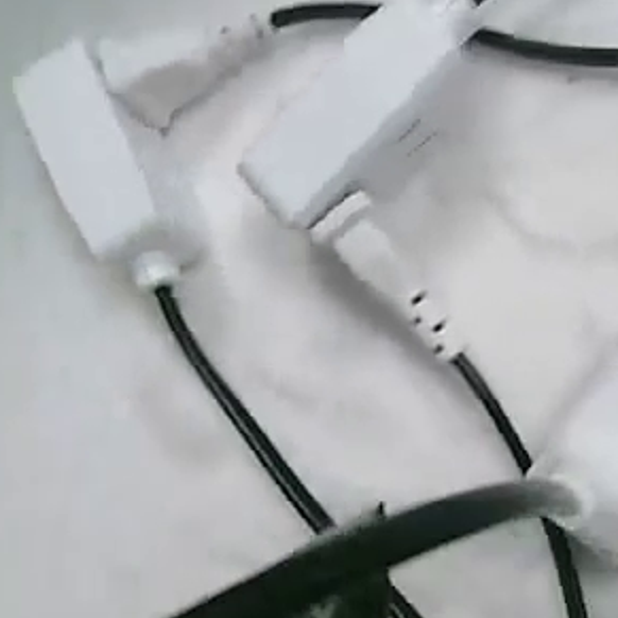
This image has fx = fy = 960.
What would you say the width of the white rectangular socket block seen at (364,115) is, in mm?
25 millimeters
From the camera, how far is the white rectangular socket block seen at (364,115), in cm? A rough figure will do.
18 centimeters
